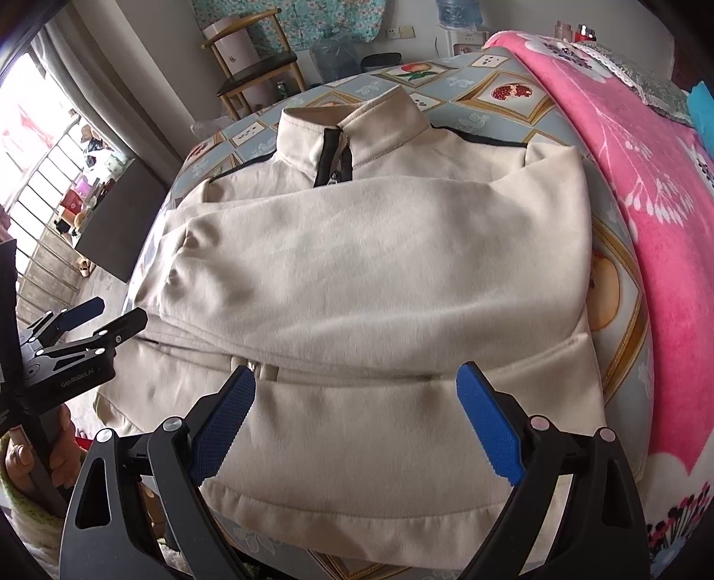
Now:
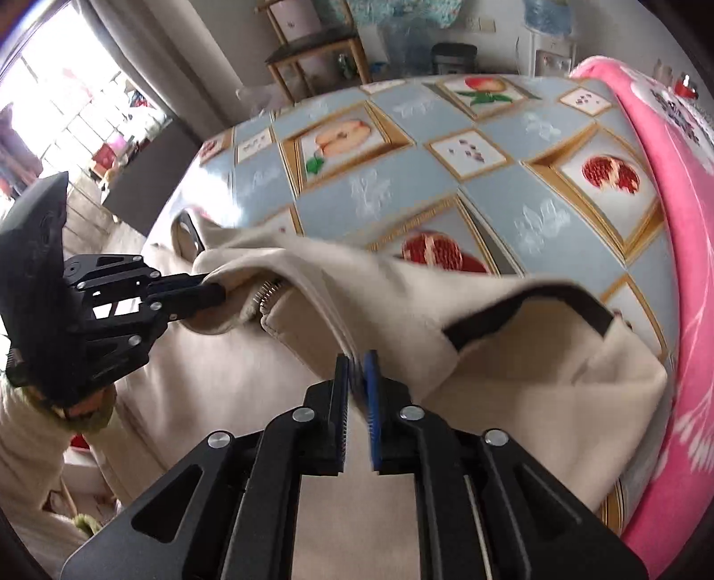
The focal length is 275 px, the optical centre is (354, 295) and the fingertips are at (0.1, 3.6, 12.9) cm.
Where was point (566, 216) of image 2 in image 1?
[486, 116]
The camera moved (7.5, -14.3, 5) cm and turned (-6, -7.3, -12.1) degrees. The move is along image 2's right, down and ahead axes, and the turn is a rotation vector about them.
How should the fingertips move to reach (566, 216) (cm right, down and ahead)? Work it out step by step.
Match in image 1: (486, 116)
Lens distortion: too large to triangulate
Depth by eye ≈ 16.2 cm
Right of the camera ≈ 16.6 cm
Down from the camera ≈ -6.2 cm
Offset = (right, down, depth) − fingertips = (16.6, -6.2, 16.2) − (0.1, 3.6, 12.9) = (16.5, -9.8, 3.3) cm
Between the fingers? no
